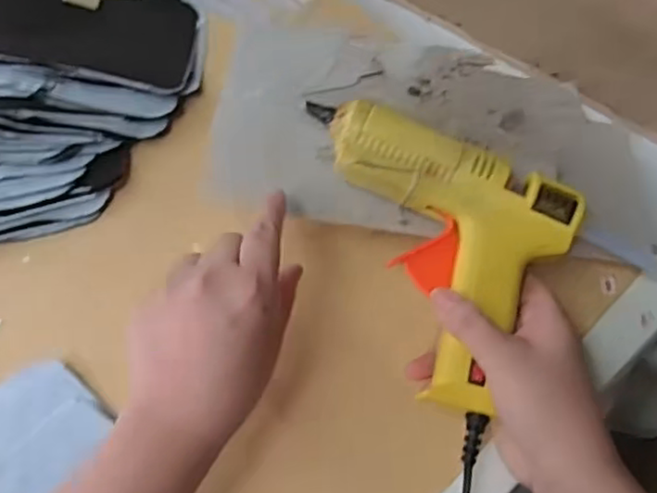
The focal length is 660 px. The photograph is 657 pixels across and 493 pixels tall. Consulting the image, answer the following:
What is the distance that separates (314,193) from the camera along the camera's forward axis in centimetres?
45.7

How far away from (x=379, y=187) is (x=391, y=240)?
0.234 feet

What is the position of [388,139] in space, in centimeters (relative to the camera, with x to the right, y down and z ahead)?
(3.7, -6.6, 40.8)

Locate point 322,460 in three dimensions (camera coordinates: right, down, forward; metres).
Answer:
(-0.004, 0.131, 0.407)

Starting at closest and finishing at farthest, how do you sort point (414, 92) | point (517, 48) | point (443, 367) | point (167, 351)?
point (167, 351) → point (443, 367) → point (414, 92) → point (517, 48)

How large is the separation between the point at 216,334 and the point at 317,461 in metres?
0.12

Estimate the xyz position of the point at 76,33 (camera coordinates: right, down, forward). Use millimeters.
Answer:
(-255, -215, 674)

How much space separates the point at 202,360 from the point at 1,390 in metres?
0.18

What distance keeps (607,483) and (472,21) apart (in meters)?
0.47

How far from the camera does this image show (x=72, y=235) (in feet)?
1.62

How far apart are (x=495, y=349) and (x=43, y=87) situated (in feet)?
1.24

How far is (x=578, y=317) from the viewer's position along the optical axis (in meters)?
0.44

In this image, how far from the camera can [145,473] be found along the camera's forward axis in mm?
306

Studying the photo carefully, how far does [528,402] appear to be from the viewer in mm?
352

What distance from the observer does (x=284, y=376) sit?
430 millimetres

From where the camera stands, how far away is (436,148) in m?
0.41

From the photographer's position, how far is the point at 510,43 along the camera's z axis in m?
0.65

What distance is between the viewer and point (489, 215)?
15.75 inches

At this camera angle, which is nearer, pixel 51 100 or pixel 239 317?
pixel 239 317

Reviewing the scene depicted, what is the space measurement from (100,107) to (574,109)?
37.6 cm

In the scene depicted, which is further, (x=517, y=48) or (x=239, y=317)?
(x=517, y=48)

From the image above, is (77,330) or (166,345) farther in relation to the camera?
(77,330)

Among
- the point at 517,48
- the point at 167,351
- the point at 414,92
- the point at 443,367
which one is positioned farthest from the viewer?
the point at 517,48
